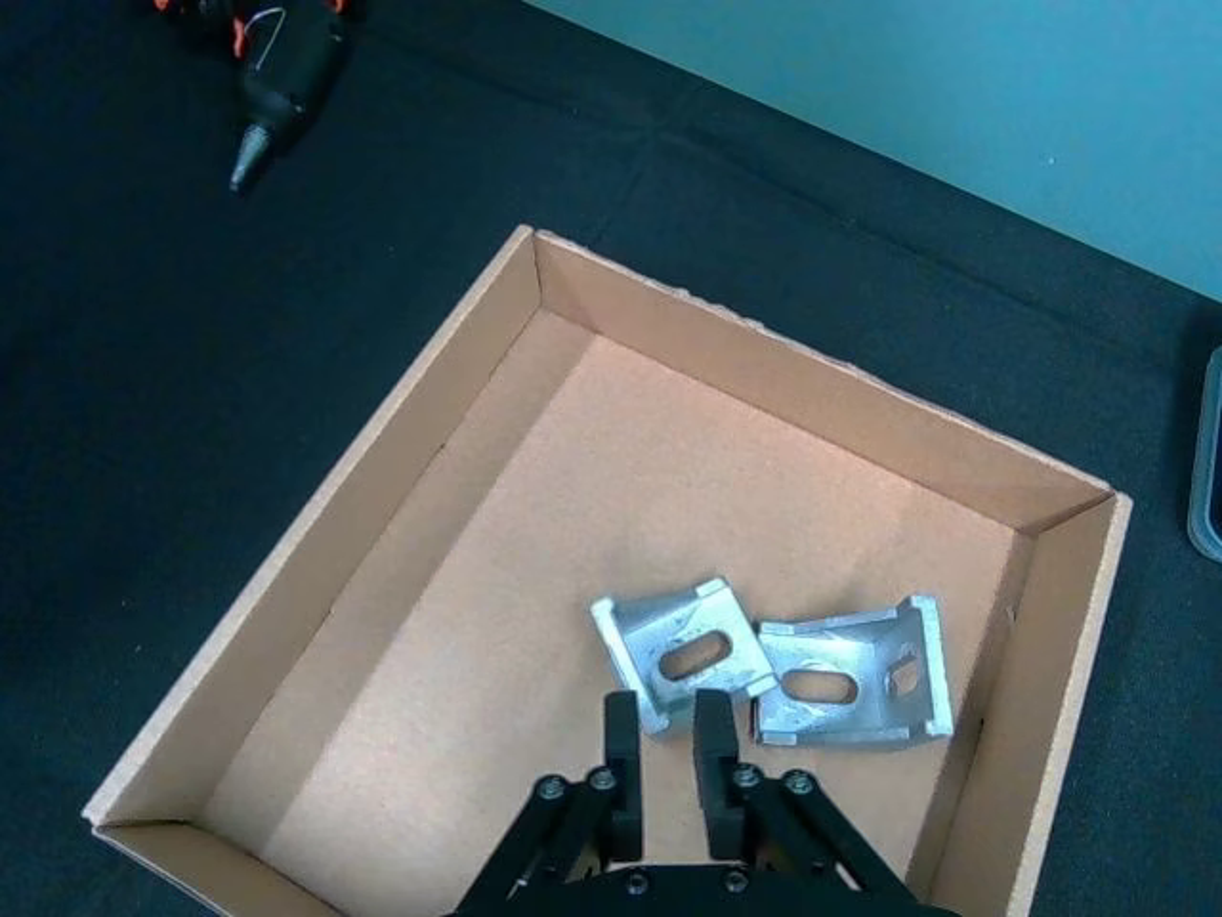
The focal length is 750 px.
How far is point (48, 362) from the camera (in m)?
0.261
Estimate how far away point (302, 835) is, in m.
0.203
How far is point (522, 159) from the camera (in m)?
0.308
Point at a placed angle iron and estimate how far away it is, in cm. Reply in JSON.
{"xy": [680, 656], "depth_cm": 22.4}
